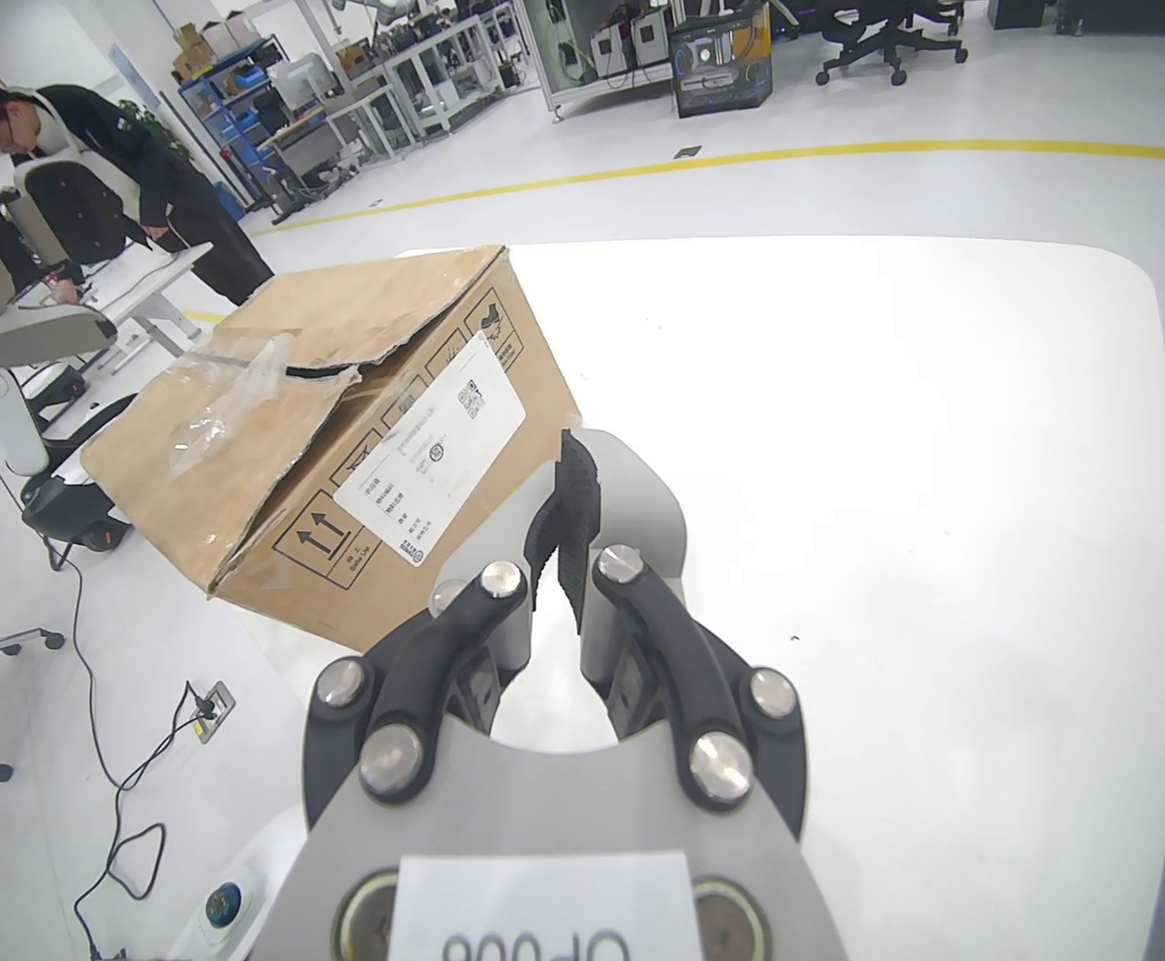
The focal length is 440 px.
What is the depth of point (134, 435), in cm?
27.6
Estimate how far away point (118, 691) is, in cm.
122.2
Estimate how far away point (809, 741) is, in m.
0.203
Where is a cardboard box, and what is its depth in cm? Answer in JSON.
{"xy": [257, 525], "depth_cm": 18.2}
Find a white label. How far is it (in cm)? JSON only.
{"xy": [414, 481], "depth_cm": 23.4}
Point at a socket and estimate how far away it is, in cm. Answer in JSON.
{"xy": [220, 695], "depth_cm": 109.0}
